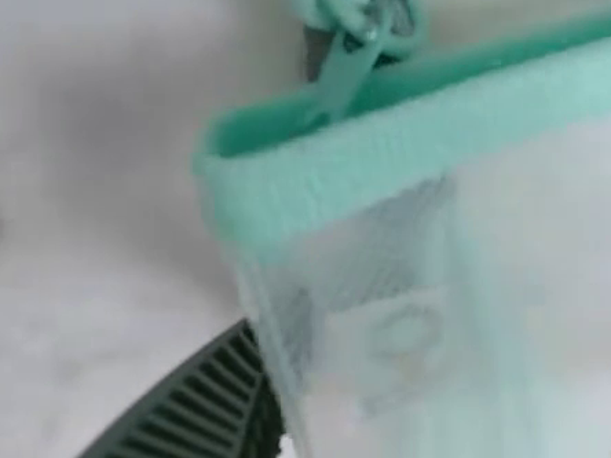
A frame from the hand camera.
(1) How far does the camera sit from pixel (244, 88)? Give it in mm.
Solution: 118 mm, roughly.
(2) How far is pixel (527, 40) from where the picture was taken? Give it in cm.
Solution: It's roughly 11.7 cm from the lens.
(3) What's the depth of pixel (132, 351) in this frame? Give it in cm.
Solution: Estimated at 13.8 cm.
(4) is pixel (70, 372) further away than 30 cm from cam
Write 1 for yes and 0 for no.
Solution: 0
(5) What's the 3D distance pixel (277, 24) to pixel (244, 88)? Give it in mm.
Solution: Estimated: 14 mm.
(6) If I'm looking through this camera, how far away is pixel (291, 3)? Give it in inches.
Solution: Maybe 4.3 in.
